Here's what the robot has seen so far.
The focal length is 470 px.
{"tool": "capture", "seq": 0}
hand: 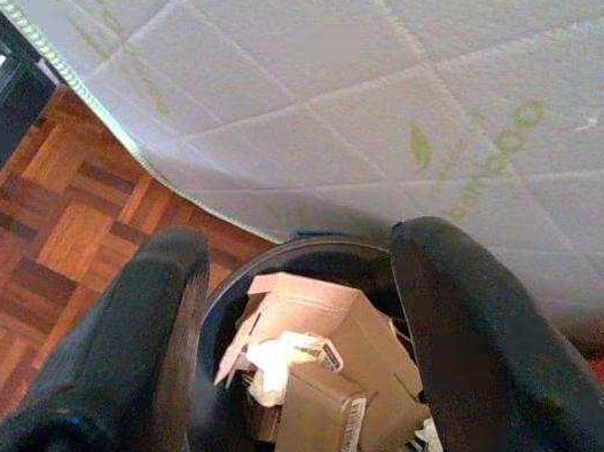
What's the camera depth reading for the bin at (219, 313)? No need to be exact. Depth: 470 mm.
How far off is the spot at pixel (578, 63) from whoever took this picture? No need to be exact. The depth is 193 mm.
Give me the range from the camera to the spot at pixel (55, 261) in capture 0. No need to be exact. I'd say 804 mm.
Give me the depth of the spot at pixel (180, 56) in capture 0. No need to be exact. Around 321 mm.
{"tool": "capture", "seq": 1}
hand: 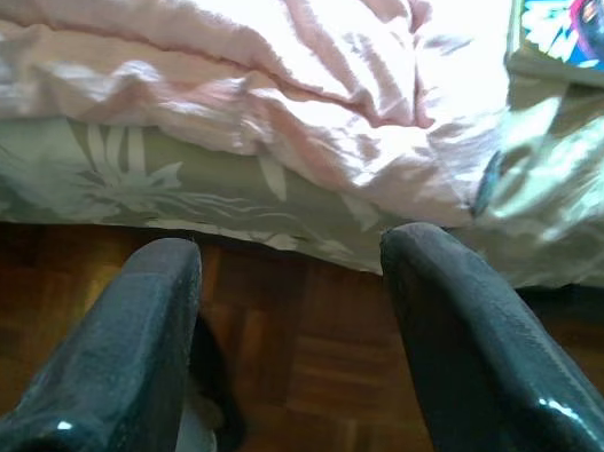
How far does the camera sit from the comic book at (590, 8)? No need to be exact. Around 265 mm.
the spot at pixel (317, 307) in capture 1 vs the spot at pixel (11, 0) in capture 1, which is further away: The more distant is the spot at pixel (317, 307) in capture 1.
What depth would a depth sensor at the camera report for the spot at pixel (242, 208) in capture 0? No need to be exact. Roughly 663 mm.
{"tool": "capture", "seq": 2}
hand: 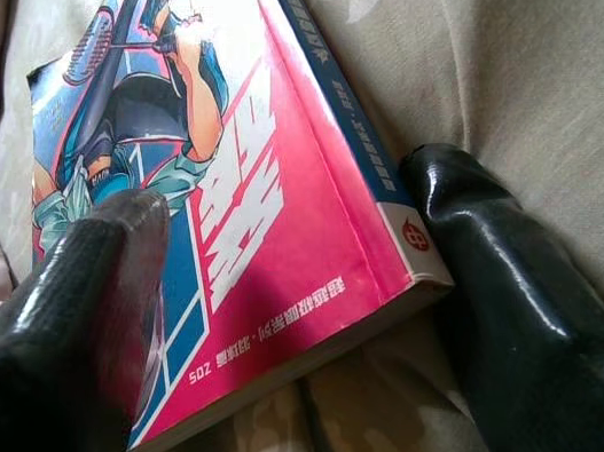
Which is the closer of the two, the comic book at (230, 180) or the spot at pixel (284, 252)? Looks like the spot at pixel (284, 252).
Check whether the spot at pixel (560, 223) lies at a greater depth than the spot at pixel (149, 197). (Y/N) N
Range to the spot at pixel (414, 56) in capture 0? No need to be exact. 226 mm or so.
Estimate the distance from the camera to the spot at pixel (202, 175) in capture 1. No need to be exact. 303 mm, roughly.
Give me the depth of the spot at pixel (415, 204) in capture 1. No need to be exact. I'd estimate 288 mm.
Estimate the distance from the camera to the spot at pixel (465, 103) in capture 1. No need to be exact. Its depth is about 250 mm.
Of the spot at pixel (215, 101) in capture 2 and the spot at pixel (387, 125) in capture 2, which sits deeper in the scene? The spot at pixel (215, 101) in capture 2 is the farther one.
